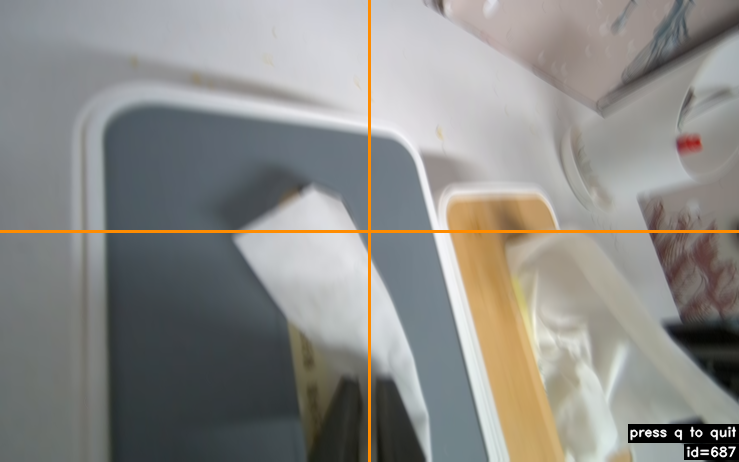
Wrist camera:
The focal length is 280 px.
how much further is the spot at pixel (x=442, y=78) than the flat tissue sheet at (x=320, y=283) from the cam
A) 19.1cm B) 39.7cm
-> A) 19.1cm
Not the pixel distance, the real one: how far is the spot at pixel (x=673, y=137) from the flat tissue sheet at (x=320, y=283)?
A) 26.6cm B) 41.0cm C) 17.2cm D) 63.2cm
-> B) 41.0cm
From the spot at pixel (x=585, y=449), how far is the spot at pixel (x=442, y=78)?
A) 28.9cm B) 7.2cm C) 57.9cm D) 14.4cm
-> A) 28.9cm
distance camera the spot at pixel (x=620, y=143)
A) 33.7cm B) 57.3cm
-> A) 33.7cm
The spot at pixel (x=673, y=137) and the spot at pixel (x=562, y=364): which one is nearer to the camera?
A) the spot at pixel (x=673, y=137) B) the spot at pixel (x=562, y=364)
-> B) the spot at pixel (x=562, y=364)
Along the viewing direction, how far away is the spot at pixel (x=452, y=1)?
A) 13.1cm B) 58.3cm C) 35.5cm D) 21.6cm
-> C) 35.5cm
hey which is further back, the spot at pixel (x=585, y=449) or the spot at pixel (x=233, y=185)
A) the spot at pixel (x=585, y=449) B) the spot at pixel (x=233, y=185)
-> A) the spot at pixel (x=585, y=449)
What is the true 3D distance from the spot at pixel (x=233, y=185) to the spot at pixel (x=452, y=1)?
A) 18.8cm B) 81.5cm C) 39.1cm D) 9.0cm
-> C) 39.1cm
